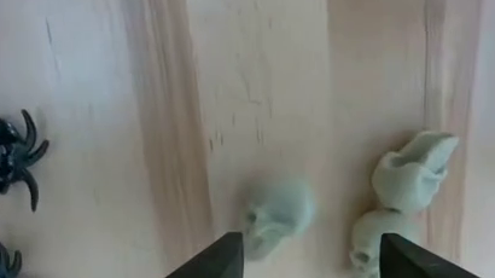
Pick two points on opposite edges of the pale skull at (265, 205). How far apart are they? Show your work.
True span: about 2.1 cm
Edge pixels: (253, 188), (287, 236)
Span in pixels = sqrt((287 - 253)^2 + (236 - 188)^2) = 59 px
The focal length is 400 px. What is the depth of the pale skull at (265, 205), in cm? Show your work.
Depth = focal length * true span / span in pixels = 400 * 2.1 / 59 = 14.2 cm
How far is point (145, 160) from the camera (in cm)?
12.6
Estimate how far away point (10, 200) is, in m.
0.119
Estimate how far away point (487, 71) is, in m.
0.148
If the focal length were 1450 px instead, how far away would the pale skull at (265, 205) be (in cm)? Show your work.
Depth = focal length * true span / span in pixels = 1450 * 2.1 / 59 = 51.6 cm
